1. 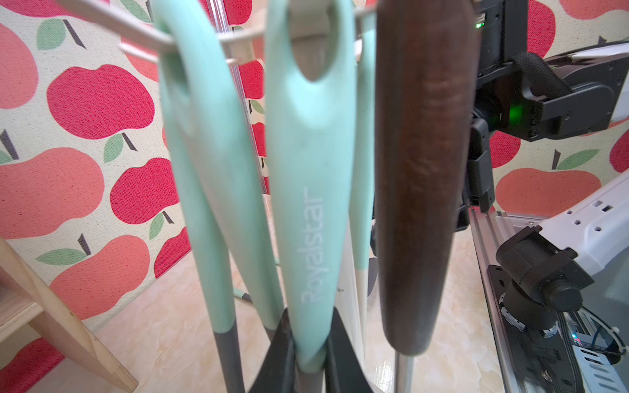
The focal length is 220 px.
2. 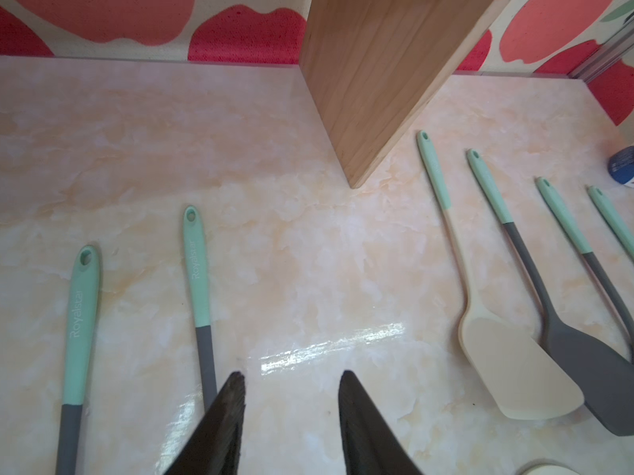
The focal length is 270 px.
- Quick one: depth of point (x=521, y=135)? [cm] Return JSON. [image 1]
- {"value_cm": 17.8}
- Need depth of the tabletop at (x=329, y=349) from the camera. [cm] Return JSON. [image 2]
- {"value_cm": 25.0}
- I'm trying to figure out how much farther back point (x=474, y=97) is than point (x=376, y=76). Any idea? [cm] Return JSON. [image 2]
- {"value_cm": 21.2}
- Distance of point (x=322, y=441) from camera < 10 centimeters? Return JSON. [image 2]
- {"value": false}
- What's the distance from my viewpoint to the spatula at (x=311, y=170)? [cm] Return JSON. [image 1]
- {"value_cm": 5.2}
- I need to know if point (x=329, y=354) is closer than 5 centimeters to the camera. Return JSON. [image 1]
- {"value": false}
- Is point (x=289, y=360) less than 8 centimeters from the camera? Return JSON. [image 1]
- {"value": true}
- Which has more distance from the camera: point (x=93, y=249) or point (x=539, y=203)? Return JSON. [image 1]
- {"value": "point (x=539, y=203)"}
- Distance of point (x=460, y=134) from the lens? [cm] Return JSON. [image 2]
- {"value_cm": 41.4}
